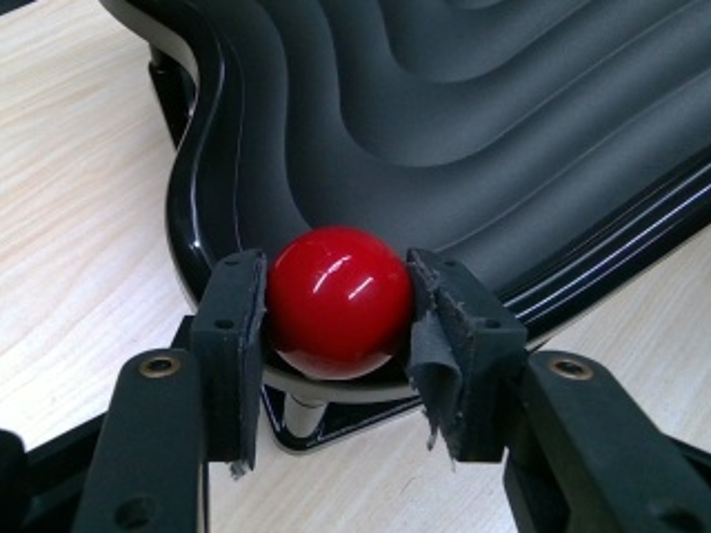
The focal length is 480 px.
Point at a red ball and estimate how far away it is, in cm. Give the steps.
Pixel: (336, 276)
Edges: (267, 303), (412, 303)
Span in the image = 412 - 267 = 145 px
Actual span ≈ 2.8 cm
Depth = focal length × actual span / span in the image = 480 × 2.8 / 145 = 9.3 cm
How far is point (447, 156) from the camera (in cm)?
12.9
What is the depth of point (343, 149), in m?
0.13
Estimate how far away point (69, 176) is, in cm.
28.7
